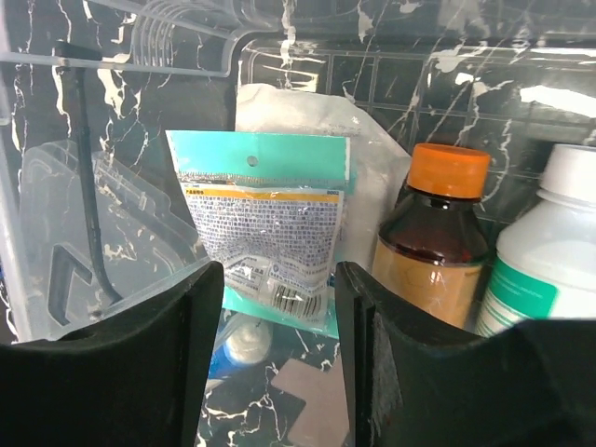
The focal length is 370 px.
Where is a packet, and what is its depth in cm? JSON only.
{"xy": [265, 193], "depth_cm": 16.0}
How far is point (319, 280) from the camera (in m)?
0.171
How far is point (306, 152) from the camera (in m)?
0.149
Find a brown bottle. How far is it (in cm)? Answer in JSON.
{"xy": [431, 251], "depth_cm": 13.9}
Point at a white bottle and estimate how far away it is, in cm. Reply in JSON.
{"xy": [543, 278], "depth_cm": 12.4}
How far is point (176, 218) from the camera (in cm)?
24.9
